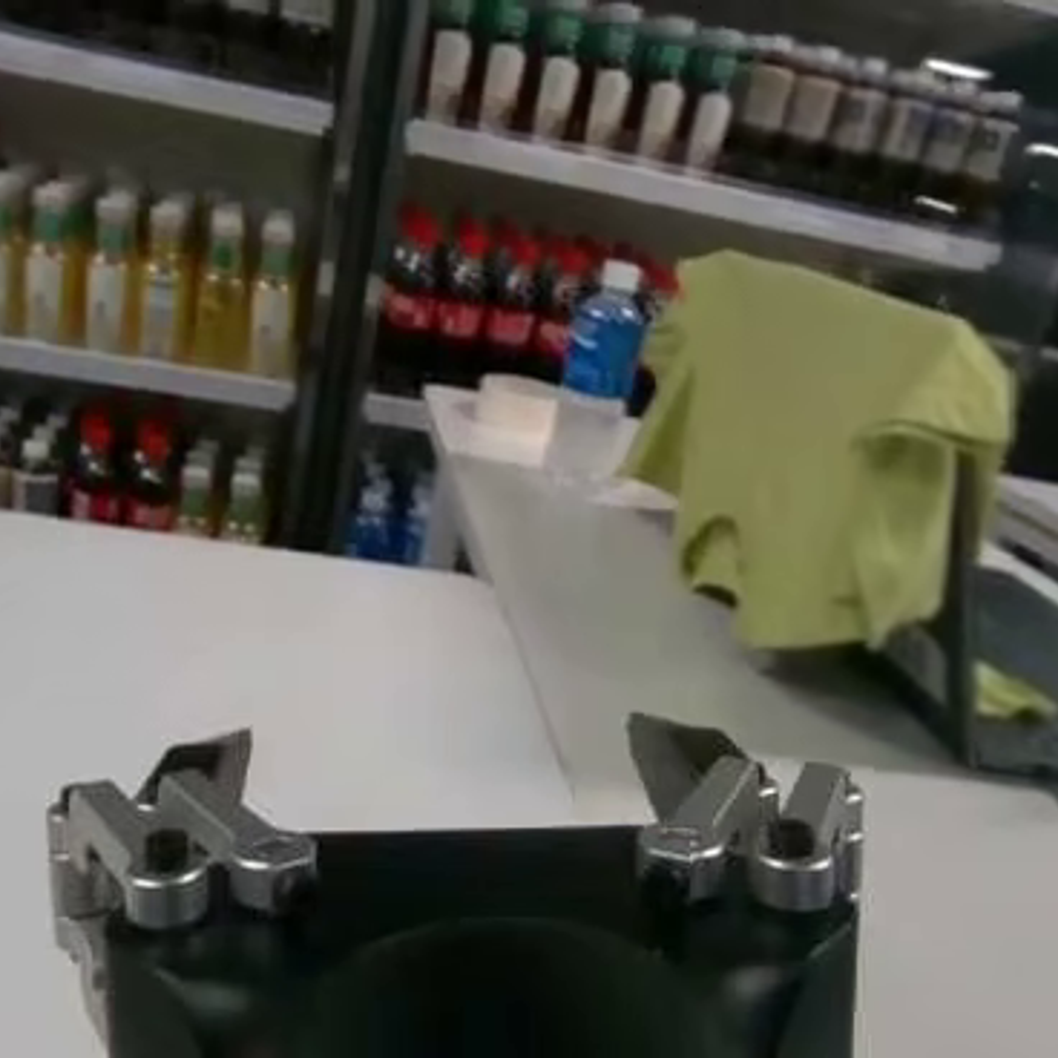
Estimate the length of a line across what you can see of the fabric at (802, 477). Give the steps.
Real size: about 21.1 cm
Endpoints: (751, 642), (862, 288)
Size in pixels = sqrt((862 - 751)^2 + (642 - 288)^2) = 371 px
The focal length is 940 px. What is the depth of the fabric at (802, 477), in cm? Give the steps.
Depth = focal length * real size / size in pixels = 940 * 21.1 / 371 = 53.5 cm
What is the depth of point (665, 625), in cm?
63.6
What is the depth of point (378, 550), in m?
1.400
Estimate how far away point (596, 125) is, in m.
1.254
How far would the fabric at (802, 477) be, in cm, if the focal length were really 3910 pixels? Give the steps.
Depth = focal length * real size / size in pixels = 3910 * 21.1 / 371 = 222.4 cm
